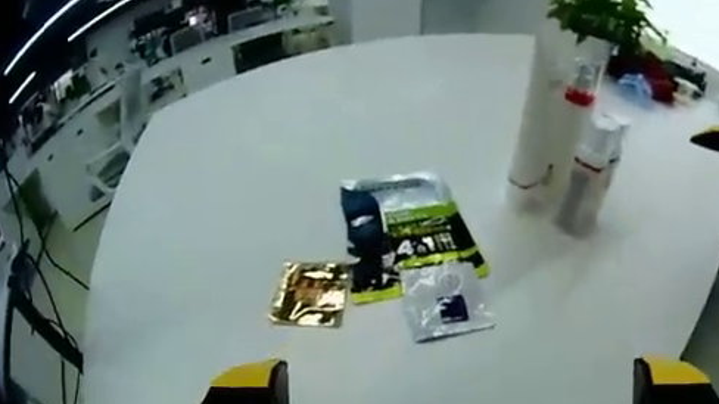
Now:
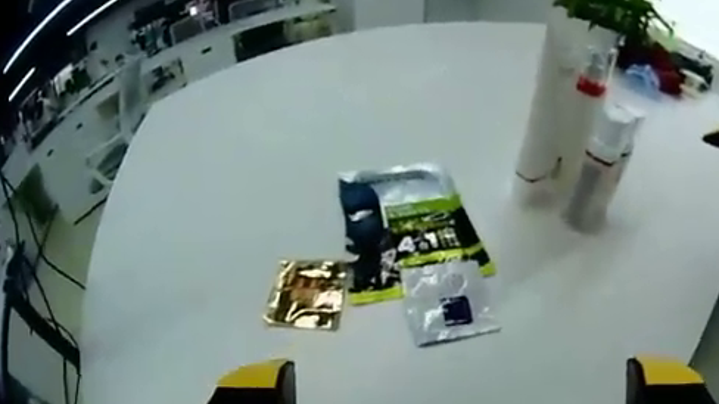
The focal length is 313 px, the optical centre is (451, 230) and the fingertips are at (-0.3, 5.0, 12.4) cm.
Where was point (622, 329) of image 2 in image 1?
[614, 330]
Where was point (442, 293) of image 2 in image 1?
[439, 293]
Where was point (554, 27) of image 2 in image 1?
[543, 41]
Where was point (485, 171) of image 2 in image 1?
[480, 180]
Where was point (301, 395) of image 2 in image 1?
[292, 395]
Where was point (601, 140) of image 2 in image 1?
[589, 147]
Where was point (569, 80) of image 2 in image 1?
[557, 91]
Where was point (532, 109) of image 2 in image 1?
[523, 120]
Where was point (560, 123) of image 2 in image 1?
[550, 132]
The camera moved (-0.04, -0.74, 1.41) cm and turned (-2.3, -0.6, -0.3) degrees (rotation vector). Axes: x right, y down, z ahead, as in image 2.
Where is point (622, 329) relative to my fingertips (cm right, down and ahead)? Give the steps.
Same point in image 1: (614, 330)
Lens distortion: too large to triangulate
Depth: about 22.0 cm
Right of the camera: about 14.1 cm
Down from the camera: about 8.1 cm
Offset = (right, down, depth) - fingertips = (14.1, 8.1, 22.0) - (-0.3, 5.0, 12.4) = (14.4, 3.1, 9.6) cm
Would the fingertips close on that exact spot? no
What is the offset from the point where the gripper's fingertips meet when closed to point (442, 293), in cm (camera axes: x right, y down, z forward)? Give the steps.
Same point in image 1: (439, 293)
Lens distortion: small
Without the rotation = (439, 293) rotated by (2.3, 0.6, 0.3) degrees = (442, 280)
Disparity in y = 280 - 293 = -13 px
Pixels from centre = 280 - 230 = 50 px
Depth = (focal length * move down - pixels from centre * move ahead) / disparity = (313 * (-0.74) - 50 * 1.41) / (-13) = (-231.62 - 70.5) / (-13) = -302.12 / (-13) = 23.2 cm
Right of the camera = (x - centre x) * depth / focal length = (442 - 451) * 23.2 / 313 = -0.7 cm
Down from the camera = (y - centre y) * depth / focal length = (293 - 230) * 23.2 / 313 = 4.7 cm
Offset = (right, down, depth) - fingertips = (-0.7, 4.7, 23.2) - (-0.3, 5.0, 12.4) = (-0.4, -0.3, 10.8) cm
Would the fingertips close on that exact spot? no
